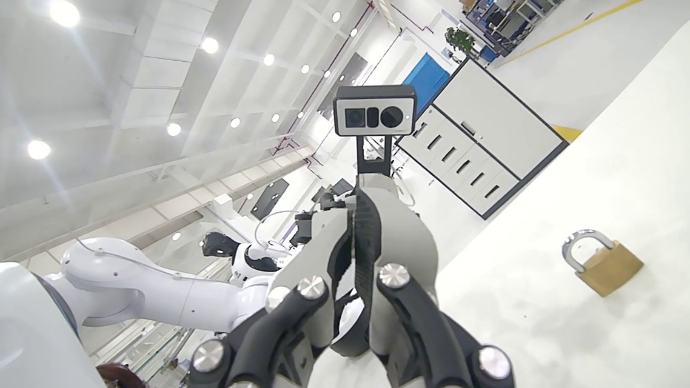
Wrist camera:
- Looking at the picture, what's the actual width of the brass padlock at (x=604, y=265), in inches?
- 1.7 inches
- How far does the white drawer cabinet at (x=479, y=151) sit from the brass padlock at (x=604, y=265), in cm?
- 193.4 centimeters
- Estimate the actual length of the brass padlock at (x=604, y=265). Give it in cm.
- 6.1 centimeters
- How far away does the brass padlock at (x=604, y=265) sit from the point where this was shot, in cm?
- 23.7 centimeters
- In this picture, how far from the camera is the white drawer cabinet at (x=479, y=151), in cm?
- 196.4 centimeters
